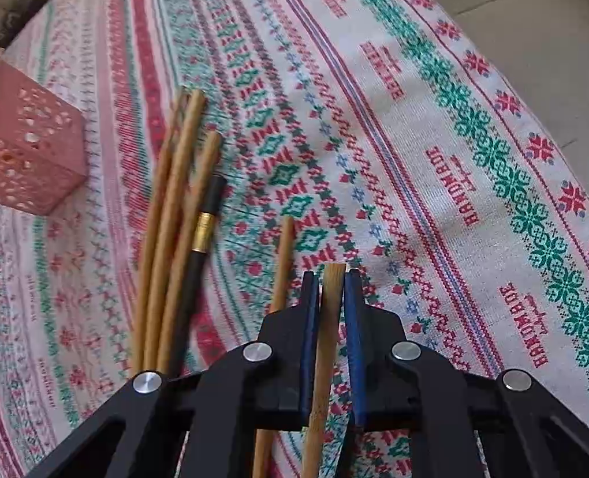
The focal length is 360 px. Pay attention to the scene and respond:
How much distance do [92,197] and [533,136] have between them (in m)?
0.271

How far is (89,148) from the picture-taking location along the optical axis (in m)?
0.236

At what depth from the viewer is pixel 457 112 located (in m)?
0.146

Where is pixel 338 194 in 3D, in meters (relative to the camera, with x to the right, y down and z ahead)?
(0.020, -0.020, 0.161)

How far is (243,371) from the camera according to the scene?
0.240ft

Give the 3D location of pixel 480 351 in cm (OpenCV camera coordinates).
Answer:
(7.5, 4.9, 12.8)

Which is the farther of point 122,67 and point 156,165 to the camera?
point 122,67

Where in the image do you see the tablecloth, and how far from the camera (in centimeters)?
(395,58), 16.0 centimeters

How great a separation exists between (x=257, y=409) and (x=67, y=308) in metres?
0.212

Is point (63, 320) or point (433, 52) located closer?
point (433, 52)

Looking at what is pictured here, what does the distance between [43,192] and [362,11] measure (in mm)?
254

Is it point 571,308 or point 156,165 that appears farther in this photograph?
point 156,165

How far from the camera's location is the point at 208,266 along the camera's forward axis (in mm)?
178

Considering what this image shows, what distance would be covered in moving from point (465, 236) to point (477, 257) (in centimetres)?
1.1

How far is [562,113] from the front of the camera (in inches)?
15.50

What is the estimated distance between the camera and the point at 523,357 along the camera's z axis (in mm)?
120

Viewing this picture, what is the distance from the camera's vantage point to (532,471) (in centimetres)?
4.1

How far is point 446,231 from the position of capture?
5.53 inches
